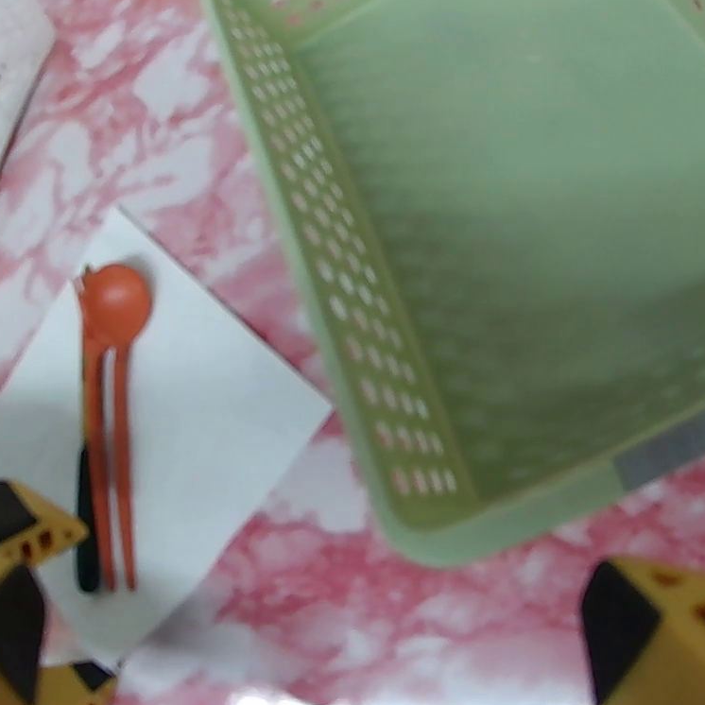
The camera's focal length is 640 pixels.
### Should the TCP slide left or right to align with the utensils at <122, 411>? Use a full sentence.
To grasp the utensils at <122, 411>, the jaws have to slide left.

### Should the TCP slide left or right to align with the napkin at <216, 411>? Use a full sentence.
To grasp the napkin at <216, 411>, the jaws have to slide left.

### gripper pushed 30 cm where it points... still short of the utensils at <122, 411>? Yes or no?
No.

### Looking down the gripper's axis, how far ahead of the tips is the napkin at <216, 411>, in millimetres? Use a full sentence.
Counting only the direction the gripper points, the napkin at <216, 411> is ahead of the jaw tips by 184 mm.

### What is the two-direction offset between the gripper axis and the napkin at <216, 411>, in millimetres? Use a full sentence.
The alignment correction needed for the napkin at <216, 411> in gripper coordinates is 49 mm left and 99 mm down.

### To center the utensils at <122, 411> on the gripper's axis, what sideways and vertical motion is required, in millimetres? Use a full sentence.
The sideways and vertical offset from the gripper's axis to the utensils at <122, 411> is 104 mm left and 114 mm down.

